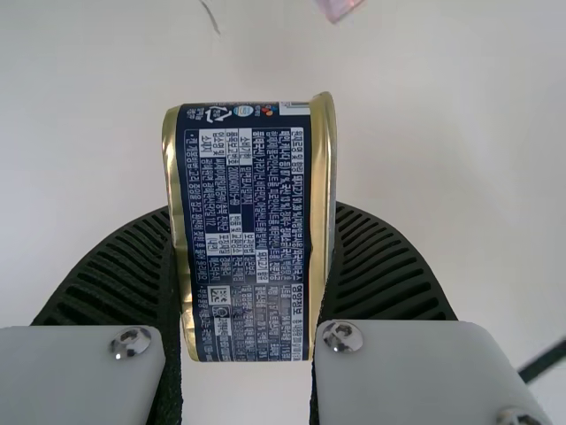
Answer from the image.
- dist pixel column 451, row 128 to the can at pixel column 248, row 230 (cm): 25
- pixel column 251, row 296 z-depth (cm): 10
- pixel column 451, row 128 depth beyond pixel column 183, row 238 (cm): 19
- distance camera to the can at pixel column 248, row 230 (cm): 9
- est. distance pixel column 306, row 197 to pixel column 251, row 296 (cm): 3
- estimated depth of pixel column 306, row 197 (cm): 9
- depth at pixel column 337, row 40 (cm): 26
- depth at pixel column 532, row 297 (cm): 32
